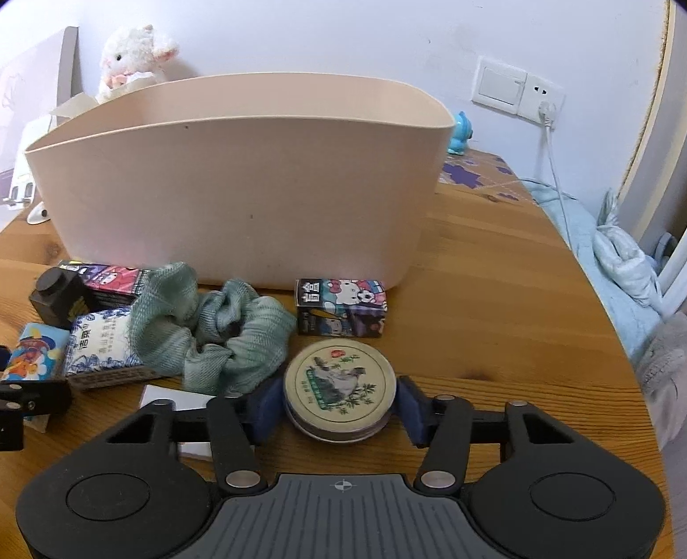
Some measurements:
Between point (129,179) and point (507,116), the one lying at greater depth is point (507,116).
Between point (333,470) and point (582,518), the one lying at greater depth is point (333,470).
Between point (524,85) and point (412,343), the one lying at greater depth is point (524,85).
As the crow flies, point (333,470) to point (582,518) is 12 cm.
